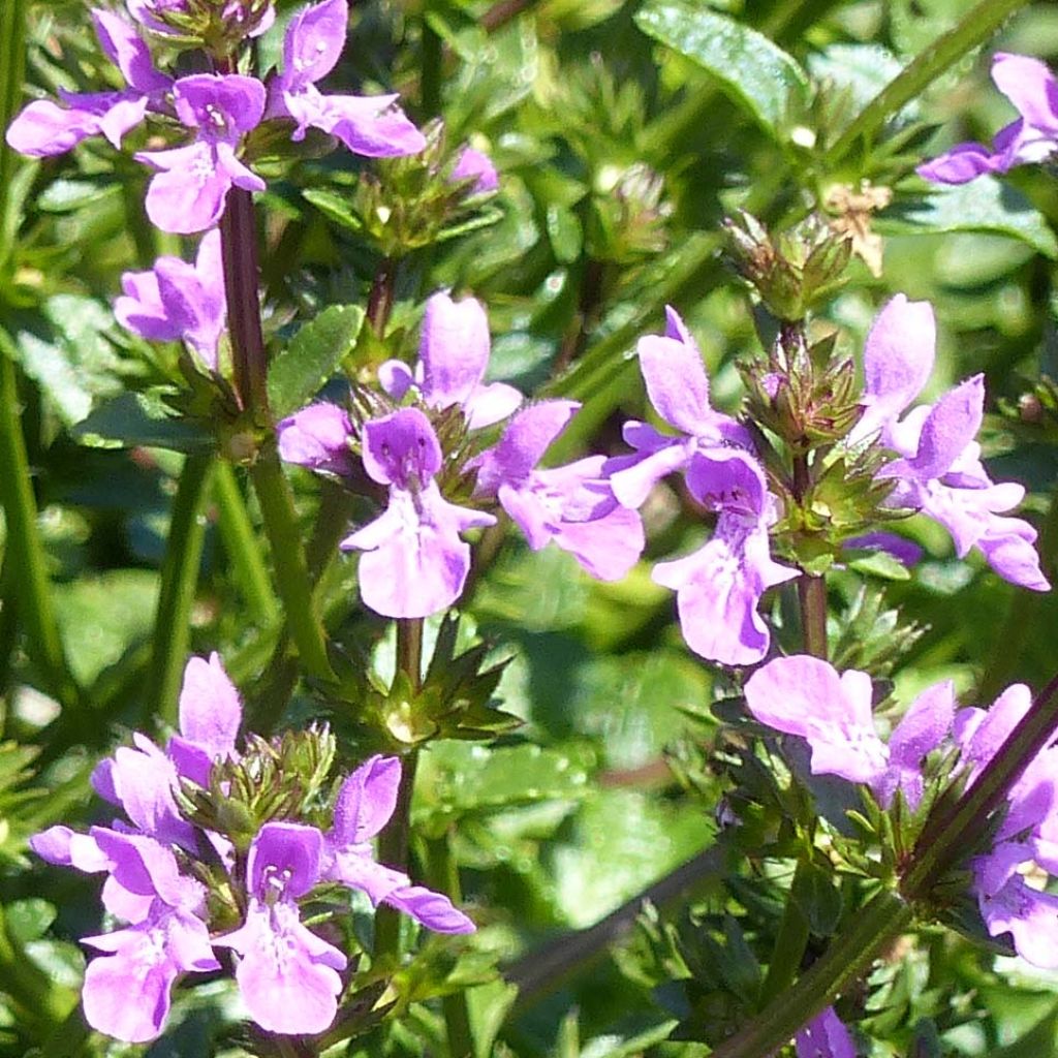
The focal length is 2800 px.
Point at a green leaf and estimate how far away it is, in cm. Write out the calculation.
Position in the image: (492, 778)
Edge pixels: (415, 784), (585, 769)
Size in the image = √((585 − 415)² + (784 − 769)²) = 171 px
Actual size ≈ 1.6 cm
Depth = focal length × actual size / size in the image = 2800 × 1.6 / 171 = 26.2 cm
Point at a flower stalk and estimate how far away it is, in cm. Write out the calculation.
Position in the image: (180, 584)
Edge pixels: (161, 717), (196, 457)
Size in the image = √((196 − 161)² + (717 − 457)²) = 262 px
Actual size ≈ 2.5 cm
Depth = focal length × actual size / size in the image = 2800 × 2.5 / 262 = 26.7 cm
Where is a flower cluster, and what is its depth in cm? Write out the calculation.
Position in the image: (230, 867)
Edge pixels: (85, 942), (399, 778)
Size in the image = √((399 − 85)² + (942 − 778)²) = 354 px
Actual size ≈ 2.5 cm
Depth = focal length × actual size / size in the image = 2800 × 2.5 / 354 = 19.8 cm
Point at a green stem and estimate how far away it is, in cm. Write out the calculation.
Position in the image: (403, 807)
Edge pixels: (387, 957), (412, 620)
Size in the image = √((412 − 387)² + (957 − 620)²) = 338 px
Actual size ≈ 2.6 cm
Depth = focal length × actual size / size in the image = 2800 × 2.6 / 338 = 21.5 cm
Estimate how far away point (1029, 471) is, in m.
0.260
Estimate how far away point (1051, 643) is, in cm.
27.7
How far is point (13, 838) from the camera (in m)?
0.254
